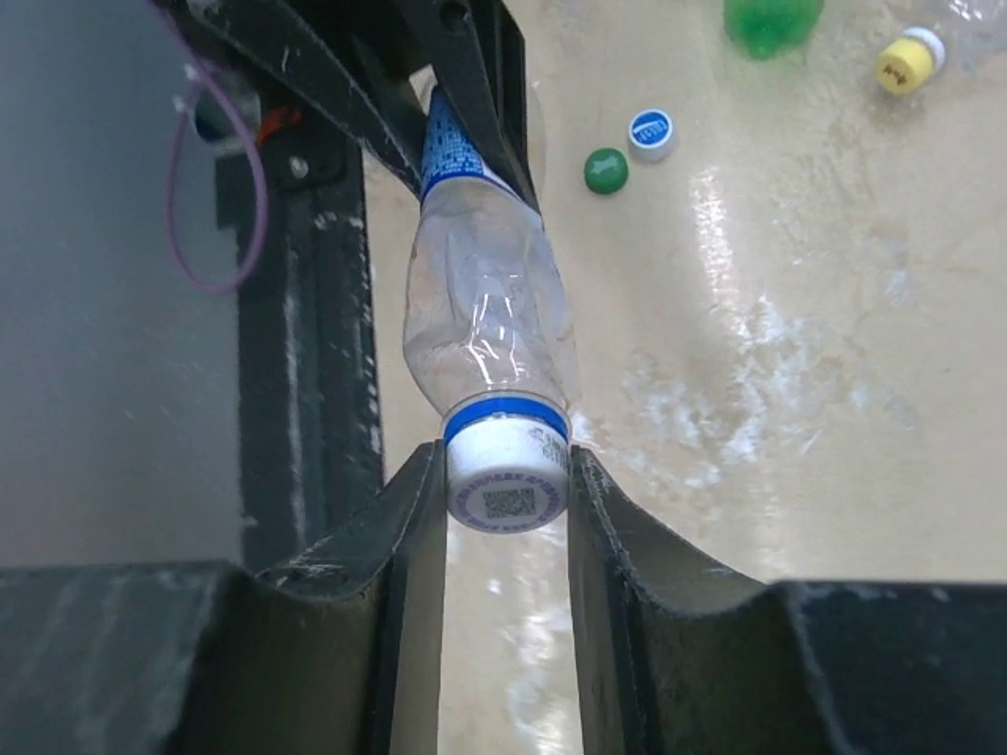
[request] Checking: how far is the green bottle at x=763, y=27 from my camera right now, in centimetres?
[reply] I'd say 39.4 centimetres.
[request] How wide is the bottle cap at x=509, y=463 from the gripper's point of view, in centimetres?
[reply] Looks like 2.7 centimetres.
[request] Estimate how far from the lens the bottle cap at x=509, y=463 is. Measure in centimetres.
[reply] Approximately 13.3 centimetres.
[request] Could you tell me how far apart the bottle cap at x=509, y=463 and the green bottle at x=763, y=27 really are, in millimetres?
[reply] Approximately 394 millimetres.
